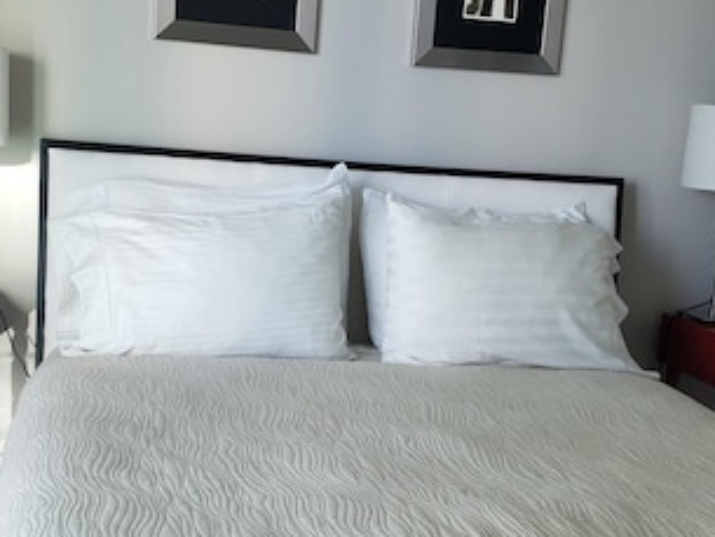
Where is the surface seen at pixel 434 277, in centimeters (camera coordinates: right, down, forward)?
(20, 3, 296)

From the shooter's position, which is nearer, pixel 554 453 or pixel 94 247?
pixel 554 453

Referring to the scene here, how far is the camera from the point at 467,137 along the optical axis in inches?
134

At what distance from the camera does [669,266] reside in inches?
143

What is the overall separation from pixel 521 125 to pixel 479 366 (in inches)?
34.7

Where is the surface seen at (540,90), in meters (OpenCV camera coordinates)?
(0.54, -0.52, 3.43)

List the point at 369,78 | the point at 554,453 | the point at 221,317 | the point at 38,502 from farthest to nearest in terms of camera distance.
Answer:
the point at 369,78 → the point at 221,317 → the point at 554,453 → the point at 38,502

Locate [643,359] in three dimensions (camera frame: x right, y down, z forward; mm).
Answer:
(921, 296, 3679)

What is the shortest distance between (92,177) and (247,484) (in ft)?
4.78

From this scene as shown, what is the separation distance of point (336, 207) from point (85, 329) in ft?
2.37

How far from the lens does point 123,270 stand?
284 centimetres

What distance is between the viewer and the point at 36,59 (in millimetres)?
3095

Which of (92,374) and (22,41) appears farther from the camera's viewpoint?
(22,41)

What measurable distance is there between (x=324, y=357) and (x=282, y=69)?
0.87 m

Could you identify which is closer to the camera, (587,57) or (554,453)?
(554,453)

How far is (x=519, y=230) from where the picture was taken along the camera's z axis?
3.08m

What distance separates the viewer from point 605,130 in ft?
11.5

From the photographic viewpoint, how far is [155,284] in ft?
9.22

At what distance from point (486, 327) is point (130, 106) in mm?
1141

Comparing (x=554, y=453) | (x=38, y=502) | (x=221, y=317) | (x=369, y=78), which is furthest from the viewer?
(x=369, y=78)

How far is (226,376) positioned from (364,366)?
0.37 m

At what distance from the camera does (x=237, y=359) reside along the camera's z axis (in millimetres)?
2759

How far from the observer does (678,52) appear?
11.5 feet
